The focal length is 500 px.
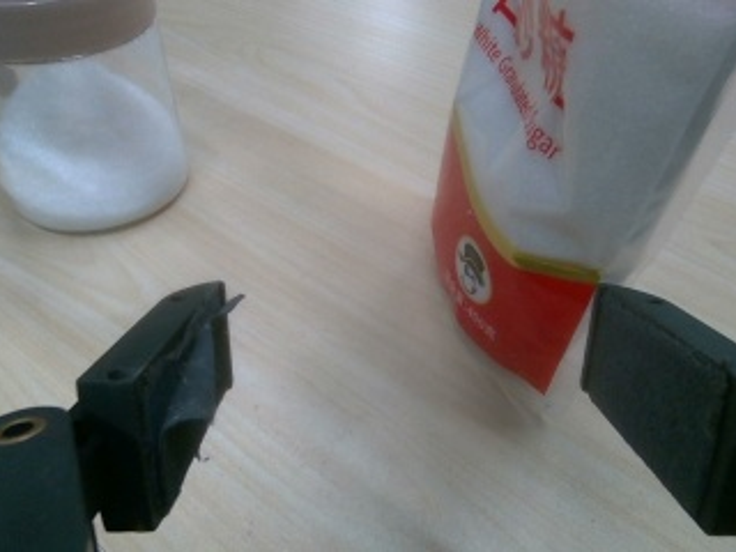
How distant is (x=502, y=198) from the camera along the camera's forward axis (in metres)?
0.137

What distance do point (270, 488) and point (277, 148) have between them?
0.585 ft

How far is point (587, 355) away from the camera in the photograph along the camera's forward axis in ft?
0.363

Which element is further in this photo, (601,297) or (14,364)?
(14,364)

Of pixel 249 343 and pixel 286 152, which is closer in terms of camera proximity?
pixel 249 343

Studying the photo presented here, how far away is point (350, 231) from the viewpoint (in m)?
0.226

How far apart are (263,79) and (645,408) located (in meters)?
0.299

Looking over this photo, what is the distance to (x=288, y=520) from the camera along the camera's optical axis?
0.142m

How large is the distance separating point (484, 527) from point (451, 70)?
291mm

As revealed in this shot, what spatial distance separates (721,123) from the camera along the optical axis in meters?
0.093

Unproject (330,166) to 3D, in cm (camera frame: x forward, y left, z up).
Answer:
(25.8, 2.0, 5.6)

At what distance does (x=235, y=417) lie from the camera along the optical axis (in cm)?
16.2

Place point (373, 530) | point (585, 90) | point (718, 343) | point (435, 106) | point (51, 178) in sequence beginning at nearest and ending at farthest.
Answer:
1. point (718, 343)
2. point (585, 90)
3. point (373, 530)
4. point (51, 178)
5. point (435, 106)

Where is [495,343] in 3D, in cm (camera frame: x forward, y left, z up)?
(16.8, -4.3, -2.3)

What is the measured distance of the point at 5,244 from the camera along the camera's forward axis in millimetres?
207

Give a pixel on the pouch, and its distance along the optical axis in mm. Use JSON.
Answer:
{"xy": [564, 173], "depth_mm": 116}

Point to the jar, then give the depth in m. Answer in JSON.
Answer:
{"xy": [81, 127], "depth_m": 0.181}

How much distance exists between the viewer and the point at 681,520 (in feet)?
0.494

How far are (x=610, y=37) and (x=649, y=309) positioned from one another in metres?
0.051
